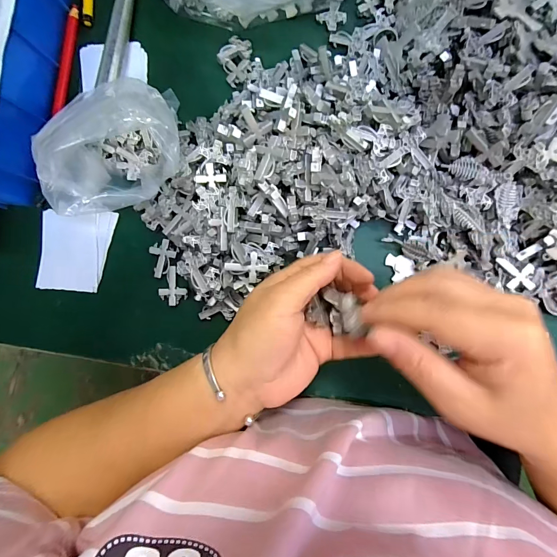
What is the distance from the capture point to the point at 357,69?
0.897 ft

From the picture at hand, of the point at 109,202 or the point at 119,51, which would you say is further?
the point at 119,51

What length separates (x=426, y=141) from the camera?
0.264 m

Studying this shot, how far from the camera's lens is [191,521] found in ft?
0.590

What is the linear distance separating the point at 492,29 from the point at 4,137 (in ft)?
1.268

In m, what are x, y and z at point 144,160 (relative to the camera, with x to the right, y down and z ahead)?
(-0.113, -0.100, 0.282)

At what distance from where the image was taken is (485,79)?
0.242 meters

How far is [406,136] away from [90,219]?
11.15 inches

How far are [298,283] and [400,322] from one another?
0.066 m

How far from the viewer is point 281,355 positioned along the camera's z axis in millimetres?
218

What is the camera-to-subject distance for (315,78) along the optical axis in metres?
0.278

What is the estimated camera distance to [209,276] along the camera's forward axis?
0.909 feet

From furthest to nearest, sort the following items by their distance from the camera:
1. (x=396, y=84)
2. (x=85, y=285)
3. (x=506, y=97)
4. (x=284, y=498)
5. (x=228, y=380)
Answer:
(x=85, y=285) > (x=396, y=84) > (x=506, y=97) > (x=228, y=380) > (x=284, y=498)

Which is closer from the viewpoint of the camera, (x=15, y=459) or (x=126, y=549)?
(x=126, y=549)

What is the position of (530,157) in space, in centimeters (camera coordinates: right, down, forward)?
(18.1, -8.8, 24.1)

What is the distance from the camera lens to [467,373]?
18.0cm

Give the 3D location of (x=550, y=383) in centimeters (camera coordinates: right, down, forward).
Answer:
(13.1, 5.0, 17.1)

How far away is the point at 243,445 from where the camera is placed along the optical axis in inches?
8.48

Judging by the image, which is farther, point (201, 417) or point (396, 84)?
point (396, 84)

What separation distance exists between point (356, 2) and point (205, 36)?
0.142 metres

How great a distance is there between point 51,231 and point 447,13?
388 mm

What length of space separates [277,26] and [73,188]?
231mm

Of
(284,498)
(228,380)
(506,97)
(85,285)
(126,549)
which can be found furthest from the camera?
(85,285)
